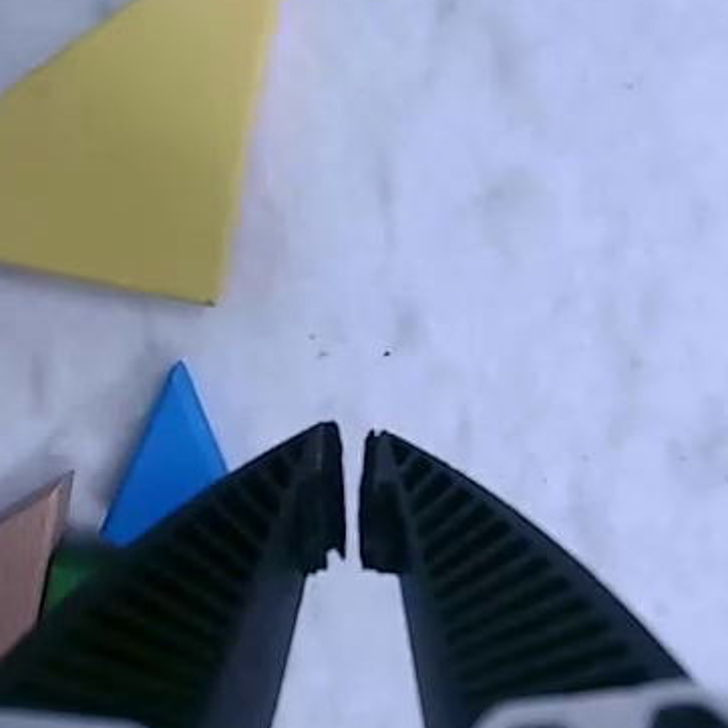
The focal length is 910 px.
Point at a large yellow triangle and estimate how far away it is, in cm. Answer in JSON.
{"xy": [97, 161], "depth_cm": 15.5}
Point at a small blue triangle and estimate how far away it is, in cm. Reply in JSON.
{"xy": [182, 443], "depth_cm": 16.6}
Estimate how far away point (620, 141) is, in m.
0.161
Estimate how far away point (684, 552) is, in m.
0.174
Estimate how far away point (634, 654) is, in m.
0.087
